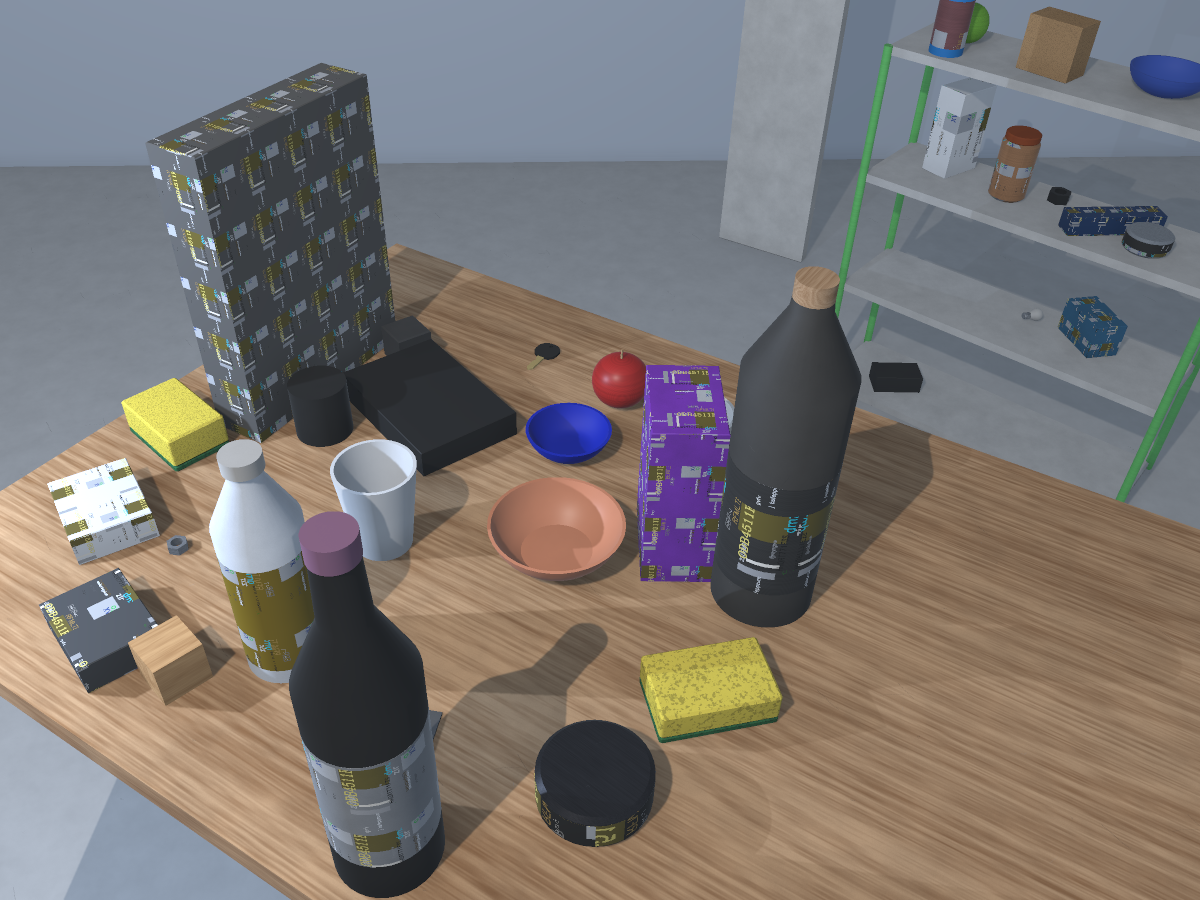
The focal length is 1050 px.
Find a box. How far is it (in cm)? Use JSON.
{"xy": [681, 472], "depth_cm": 83.9}
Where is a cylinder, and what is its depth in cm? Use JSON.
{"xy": [320, 405], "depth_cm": 101.6}
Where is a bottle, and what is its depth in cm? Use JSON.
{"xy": [261, 561], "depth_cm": 74.1}
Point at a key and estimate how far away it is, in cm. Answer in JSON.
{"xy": [544, 353], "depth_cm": 117.8}
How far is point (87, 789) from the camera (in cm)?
165.6
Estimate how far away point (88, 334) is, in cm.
261.7
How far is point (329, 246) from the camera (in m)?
1.041
